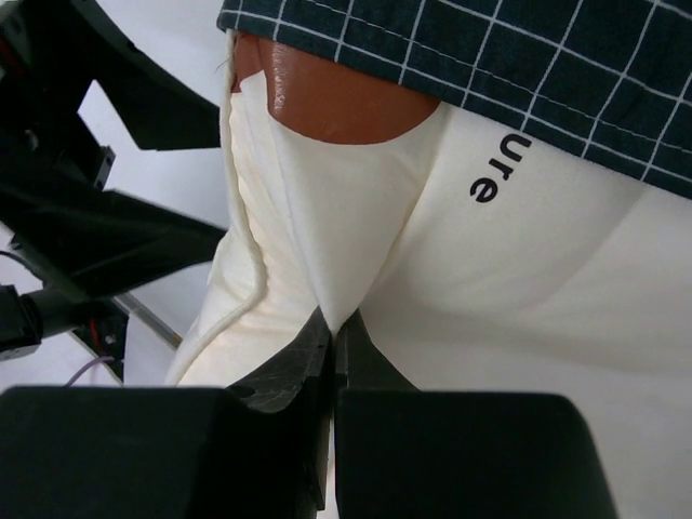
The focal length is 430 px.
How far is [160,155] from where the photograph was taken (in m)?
0.412

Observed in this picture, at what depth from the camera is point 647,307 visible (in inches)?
7.30

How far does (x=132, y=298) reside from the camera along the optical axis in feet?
1.640

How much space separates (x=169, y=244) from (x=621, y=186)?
20.2 cm

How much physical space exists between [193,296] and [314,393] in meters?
0.399

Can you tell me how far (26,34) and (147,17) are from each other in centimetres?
22.2

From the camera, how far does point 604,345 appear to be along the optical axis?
0.645ft

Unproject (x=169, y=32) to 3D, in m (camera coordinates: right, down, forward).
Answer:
(-0.160, -0.192, 0.367)

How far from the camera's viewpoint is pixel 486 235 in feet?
0.566

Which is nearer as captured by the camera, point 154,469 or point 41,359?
point 154,469

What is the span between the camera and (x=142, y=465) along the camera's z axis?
0.030 m

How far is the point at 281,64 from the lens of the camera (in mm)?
151

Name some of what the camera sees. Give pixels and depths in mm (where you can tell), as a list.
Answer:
- pillowcase (487, 53)
- white table (178, 38): 363 mm
- pillow (519, 281): 181 mm

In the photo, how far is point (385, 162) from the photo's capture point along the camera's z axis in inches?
6.25

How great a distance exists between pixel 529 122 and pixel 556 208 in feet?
0.117

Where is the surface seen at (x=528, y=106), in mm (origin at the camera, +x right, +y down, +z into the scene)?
(65, -54, 156)

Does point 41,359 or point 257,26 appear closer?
point 257,26

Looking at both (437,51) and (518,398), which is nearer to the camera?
(518,398)
